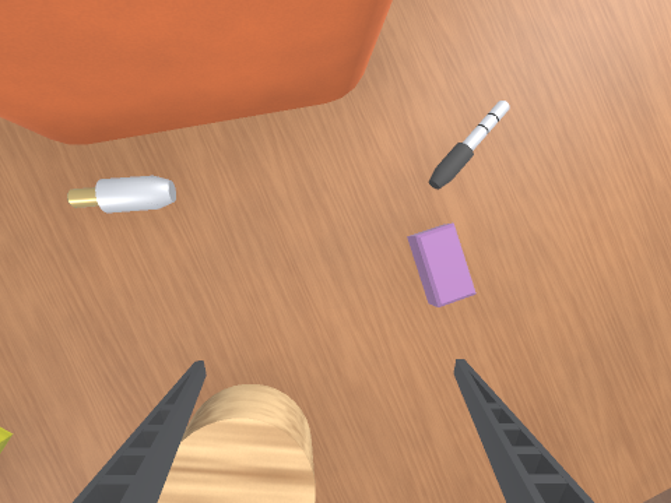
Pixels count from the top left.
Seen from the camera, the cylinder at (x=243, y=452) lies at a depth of 12.8 centimetres.
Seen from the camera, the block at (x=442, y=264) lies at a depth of 15.6 centimetres.
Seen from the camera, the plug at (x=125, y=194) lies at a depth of 14.0 centimetres.
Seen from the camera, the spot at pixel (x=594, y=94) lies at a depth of 18.0 centimetres.
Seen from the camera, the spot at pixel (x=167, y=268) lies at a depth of 15.6 centimetres.
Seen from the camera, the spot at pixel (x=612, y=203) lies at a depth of 18.2 centimetres.
